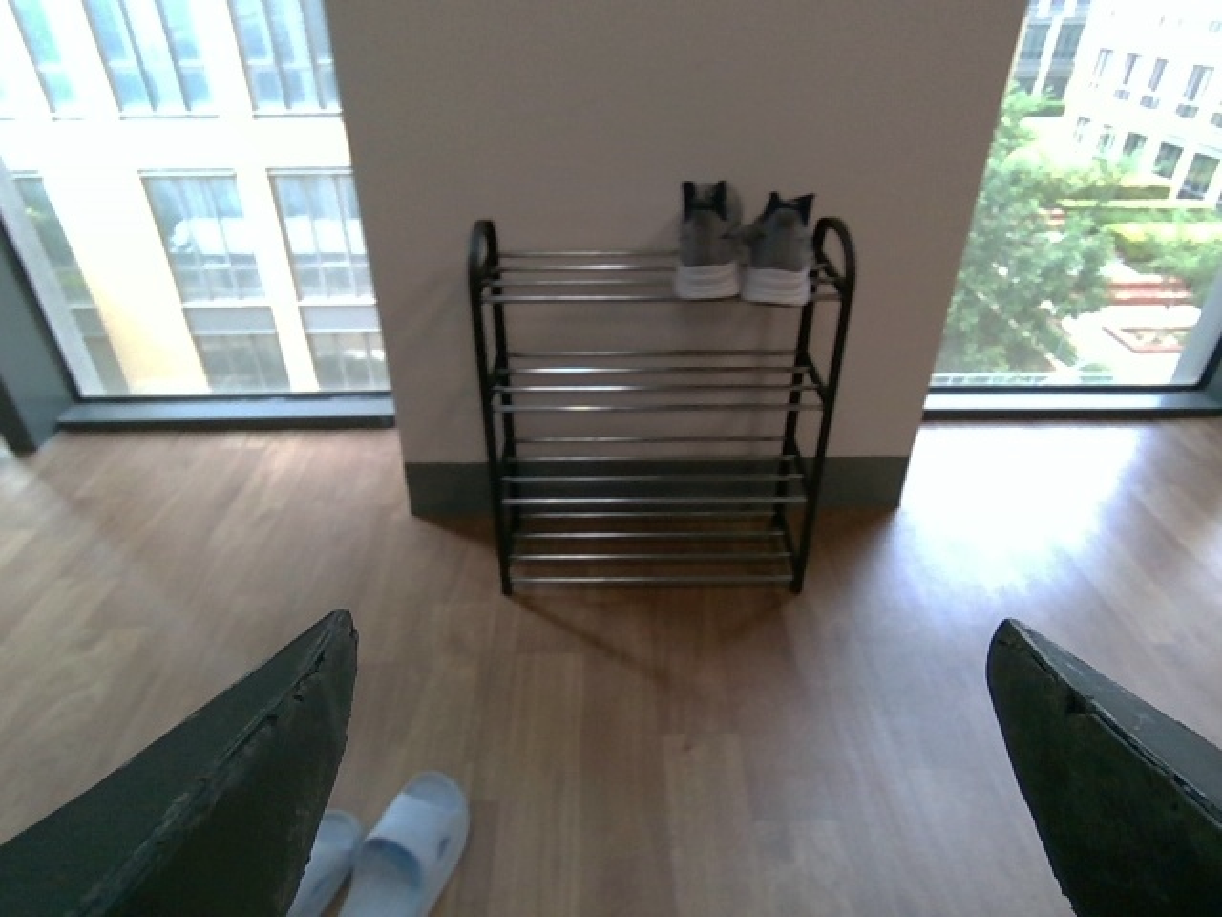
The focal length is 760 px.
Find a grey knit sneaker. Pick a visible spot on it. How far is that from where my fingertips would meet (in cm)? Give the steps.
Where the fingertips would meet: at (671, 638), depth ≈ 10.0 cm
Grey knit sneaker: at (778, 237), depth ≈ 99.0 cm
Forward = object depth - fingertip depth = 99.0 - 10.0 = 89.0 cm
Right of the fingertips ≈ 20.9 cm
Down from the fingertips ≈ -32.2 cm
Distance = √(forward² + right² + down²) = √(89.0² + 20.9² + (-32.2)²) = 96.9 cm
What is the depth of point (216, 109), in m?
1.41
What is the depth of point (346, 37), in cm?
96.7
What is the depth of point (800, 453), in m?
1.34
